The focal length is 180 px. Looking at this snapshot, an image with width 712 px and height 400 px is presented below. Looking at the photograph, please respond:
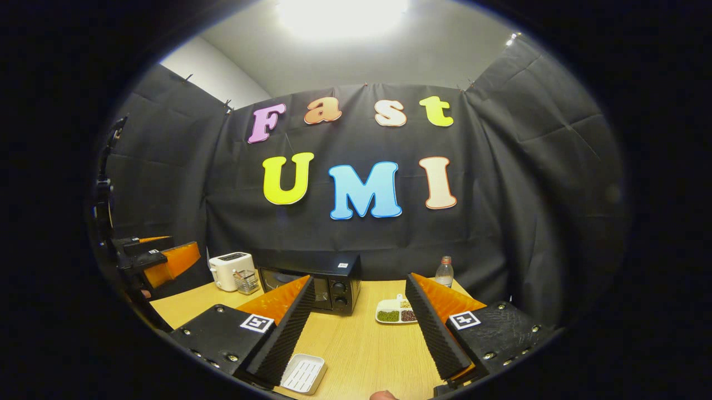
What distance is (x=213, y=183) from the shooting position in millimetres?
914

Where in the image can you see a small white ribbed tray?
(303, 374)

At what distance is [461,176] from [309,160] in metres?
0.800

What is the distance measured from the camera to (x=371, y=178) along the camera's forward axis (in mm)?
855

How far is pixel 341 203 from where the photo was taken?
85.2 centimetres

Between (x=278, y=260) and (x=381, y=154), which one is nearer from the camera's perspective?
(x=278, y=260)

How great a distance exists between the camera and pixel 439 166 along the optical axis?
832 mm

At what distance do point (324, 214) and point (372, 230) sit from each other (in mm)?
250

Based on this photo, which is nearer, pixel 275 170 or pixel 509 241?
pixel 509 241

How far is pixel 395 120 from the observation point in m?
0.900

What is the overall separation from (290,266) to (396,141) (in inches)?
31.96

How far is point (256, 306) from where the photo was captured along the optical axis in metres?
0.081

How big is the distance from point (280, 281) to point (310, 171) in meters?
0.621

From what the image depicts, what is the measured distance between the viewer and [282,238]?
85.8 cm

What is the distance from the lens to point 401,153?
0.863 metres

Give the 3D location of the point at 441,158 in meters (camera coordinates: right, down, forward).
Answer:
(0.437, -0.270, 0.836)

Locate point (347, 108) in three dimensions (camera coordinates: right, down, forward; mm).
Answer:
(-61, -654, 939)

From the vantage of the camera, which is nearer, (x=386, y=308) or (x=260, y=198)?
(x=386, y=308)
